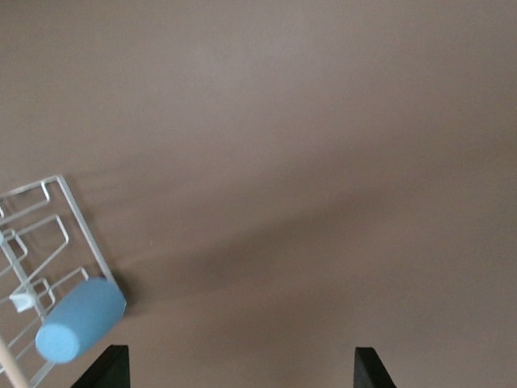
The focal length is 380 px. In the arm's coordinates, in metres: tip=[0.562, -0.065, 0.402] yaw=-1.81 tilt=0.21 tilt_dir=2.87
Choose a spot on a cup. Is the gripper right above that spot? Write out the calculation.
Cup: pixel (81, 320)
Spot straight below the gripper: (262, 171)
Error right in the picture: about -0.231 m
Error up in the picture: about -0.163 m
Picture right, in the arm's axes = (cos(yaw), sin(yaw)) = (cos(-1.81), sin(-1.81)) = (-0.237, -0.972)
Picture up, in the arm's axes = (-sin(yaw), cos(yaw)) = (0.972, -0.237)
Move = error right * picture right + error up * picture up = -0.231 * (-0.237, -0.972) + (-0.163) * (0.972, -0.237) = (-0.104, 0.263) m
Target = tip + move = (0.562, -0.065) + (-0.104, 0.263) = (0.458, 0.198) m
Distance to move = sqrt((-0.104)^2 + 0.263^2) = 0.283 m
Lined up (within 0.02 m)? 0.283 >= 0.02, so no
